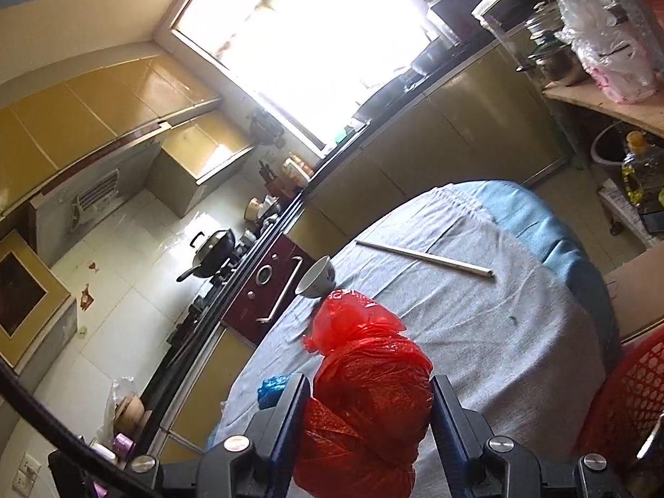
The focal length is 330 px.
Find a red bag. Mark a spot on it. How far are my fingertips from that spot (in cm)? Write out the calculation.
Where the fingertips would meet: at (367, 385), depth ≈ 12.9 cm
Red bag: at (366, 418), depth ≈ 9.3 cm
Ahead = object depth - fingertip depth = 9.3 - 12.9 = -3.6 cm
Right of the fingertips ≈ 0.0 cm
Down from the fingertips ≈ 0.0 cm
Distance = √(ahead² + right² + down²) = √((-3.6)² + 0.0² + 0.0²) = 3.6 cm
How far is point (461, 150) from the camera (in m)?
1.439
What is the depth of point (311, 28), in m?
1.619
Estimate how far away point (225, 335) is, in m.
1.045
